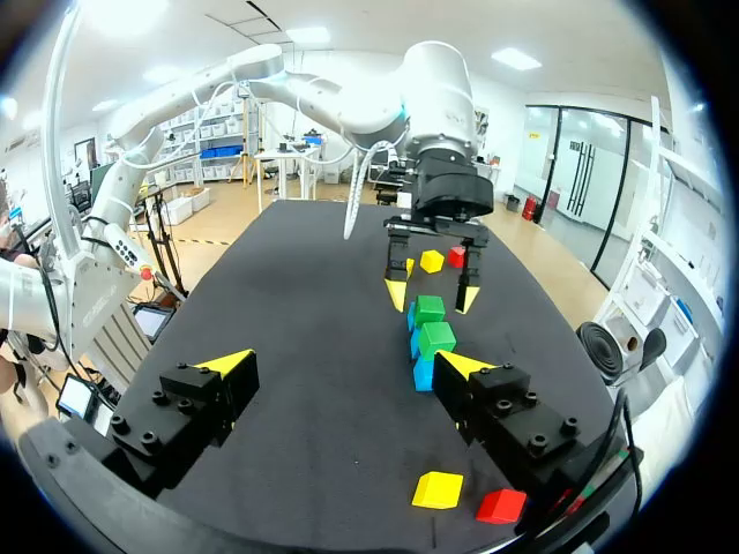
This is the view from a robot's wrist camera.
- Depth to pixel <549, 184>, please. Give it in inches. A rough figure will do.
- It's roughly 124 in from the lens.
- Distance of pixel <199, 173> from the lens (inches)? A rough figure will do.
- I'd say 142 in.
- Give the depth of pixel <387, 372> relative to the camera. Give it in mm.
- 255 mm from the camera.
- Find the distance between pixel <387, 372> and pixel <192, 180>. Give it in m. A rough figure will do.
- About 5.13 m, straight-line.
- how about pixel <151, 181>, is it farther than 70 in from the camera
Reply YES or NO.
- NO.
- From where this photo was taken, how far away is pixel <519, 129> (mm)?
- The camera is 3521 mm from pixel <519, 129>.
